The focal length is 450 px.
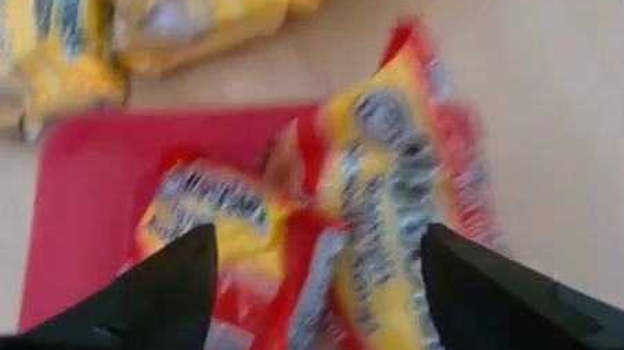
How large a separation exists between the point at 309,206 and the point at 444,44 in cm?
14.1

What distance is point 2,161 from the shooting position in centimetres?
27.1

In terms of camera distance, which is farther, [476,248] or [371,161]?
[371,161]

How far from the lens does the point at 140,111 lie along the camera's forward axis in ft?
0.872

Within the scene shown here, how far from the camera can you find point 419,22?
0.255 m

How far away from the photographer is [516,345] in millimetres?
74

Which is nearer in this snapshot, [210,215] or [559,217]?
[210,215]

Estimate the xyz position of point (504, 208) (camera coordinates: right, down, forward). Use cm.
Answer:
(9.6, 1.7, 23.1)

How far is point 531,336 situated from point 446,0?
8.93 inches

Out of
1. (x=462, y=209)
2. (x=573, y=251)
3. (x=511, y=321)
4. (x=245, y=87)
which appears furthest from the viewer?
(x=245, y=87)

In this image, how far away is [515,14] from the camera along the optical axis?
0.820 feet

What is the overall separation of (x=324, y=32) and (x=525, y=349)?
22.1cm

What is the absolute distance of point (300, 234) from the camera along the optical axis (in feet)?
0.533

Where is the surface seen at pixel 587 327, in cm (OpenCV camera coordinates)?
(3.8, 2.1, 6.4)

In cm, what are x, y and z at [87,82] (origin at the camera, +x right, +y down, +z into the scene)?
(-12.5, -5.2, 24.1)

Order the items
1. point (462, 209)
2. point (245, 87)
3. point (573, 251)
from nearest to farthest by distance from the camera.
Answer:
point (462, 209)
point (573, 251)
point (245, 87)

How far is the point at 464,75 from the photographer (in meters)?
0.247

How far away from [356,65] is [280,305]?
0.485 ft

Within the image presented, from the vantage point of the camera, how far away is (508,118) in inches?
9.43

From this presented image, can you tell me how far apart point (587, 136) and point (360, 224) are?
149mm

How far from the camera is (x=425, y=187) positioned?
6.00 inches

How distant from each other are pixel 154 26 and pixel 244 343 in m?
0.169

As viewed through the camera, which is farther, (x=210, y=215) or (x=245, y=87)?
(x=245, y=87)
